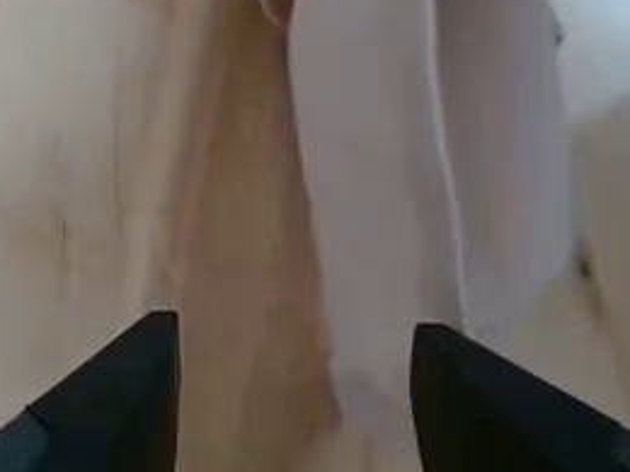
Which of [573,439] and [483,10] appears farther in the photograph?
[483,10]

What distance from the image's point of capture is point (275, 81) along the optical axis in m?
0.20

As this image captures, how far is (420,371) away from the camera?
10.4 cm

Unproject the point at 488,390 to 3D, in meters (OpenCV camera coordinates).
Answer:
(0.018, 0.016, 0.086)

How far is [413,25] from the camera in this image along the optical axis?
119mm

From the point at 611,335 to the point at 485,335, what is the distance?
4.5 centimetres

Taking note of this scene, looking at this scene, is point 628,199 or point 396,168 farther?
point 628,199

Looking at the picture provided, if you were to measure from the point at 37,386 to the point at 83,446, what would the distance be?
79mm

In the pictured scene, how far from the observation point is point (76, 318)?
0.486ft

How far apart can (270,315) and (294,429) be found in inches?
0.97

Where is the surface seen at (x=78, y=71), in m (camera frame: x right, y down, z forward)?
(-0.055, -0.038, 0.175)

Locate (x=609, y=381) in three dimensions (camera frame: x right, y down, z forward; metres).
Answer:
(0.075, 0.037, 0.213)

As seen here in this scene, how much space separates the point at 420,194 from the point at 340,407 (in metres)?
0.06

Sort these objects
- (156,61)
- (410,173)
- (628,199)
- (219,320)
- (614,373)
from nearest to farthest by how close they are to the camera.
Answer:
(410,173)
(219,320)
(156,61)
(614,373)
(628,199)

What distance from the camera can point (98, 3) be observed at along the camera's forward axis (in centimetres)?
18.7

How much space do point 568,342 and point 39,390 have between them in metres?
0.14

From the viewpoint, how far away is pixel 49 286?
14.8cm

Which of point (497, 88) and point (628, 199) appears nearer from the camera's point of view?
point (497, 88)

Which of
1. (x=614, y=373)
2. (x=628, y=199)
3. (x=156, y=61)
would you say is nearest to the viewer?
(x=156, y=61)

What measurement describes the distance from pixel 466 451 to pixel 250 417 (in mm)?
75

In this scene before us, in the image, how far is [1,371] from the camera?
5.36 inches

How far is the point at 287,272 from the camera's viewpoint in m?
0.18

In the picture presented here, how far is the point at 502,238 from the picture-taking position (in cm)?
18.9
